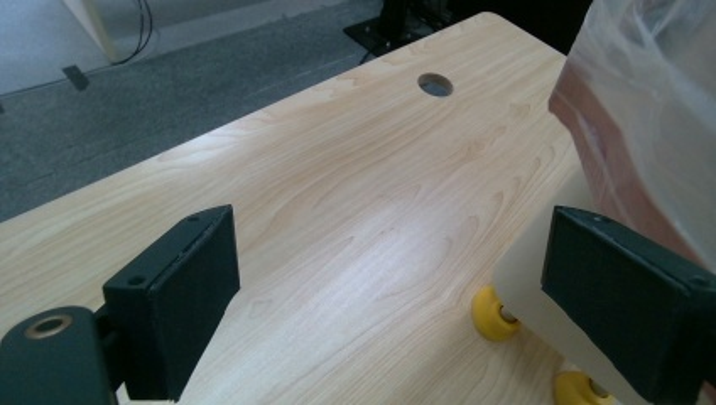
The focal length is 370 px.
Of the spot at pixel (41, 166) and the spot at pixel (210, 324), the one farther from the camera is the spot at pixel (41, 166).
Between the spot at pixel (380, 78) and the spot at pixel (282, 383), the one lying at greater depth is the spot at pixel (380, 78).
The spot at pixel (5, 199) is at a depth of 40.0 inches.
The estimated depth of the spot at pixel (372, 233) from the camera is 13.6 inches.
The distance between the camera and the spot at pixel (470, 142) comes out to 17.2 inches.
